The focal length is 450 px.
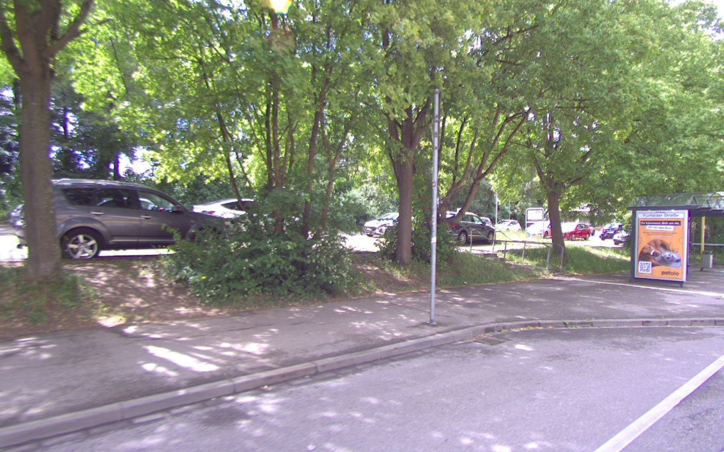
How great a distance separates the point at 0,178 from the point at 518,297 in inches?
1093

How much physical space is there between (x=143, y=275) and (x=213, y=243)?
1380 millimetres

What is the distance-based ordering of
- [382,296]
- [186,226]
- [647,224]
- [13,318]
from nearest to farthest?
[13,318] → [382,296] → [186,226] → [647,224]

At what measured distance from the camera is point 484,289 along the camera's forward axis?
422 inches

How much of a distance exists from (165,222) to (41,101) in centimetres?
299

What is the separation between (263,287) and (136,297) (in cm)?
223

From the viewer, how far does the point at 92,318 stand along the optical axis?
6370mm

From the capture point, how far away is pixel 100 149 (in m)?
22.3

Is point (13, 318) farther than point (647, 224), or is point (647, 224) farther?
point (647, 224)

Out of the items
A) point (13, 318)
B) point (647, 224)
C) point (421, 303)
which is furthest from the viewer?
point (647, 224)

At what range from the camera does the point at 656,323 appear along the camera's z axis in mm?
7876

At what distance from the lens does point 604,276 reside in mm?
14448

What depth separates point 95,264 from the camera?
864 centimetres

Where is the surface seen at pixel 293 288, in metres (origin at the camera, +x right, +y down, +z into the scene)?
(-1.35, 1.19, 8.87)

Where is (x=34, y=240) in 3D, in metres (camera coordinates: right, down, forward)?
(-5.06, 0.22, 6.99)

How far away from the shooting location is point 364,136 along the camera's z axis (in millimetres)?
7716

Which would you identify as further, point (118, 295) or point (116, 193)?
point (116, 193)

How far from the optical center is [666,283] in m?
12.7

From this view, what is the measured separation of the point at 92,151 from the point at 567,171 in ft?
83.4

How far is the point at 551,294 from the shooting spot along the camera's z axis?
10.1 metres

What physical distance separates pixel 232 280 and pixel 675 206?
12.5m

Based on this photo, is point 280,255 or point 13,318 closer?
point 13,318

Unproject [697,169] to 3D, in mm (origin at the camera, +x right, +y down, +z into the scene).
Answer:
(10421, -1699, 13795)
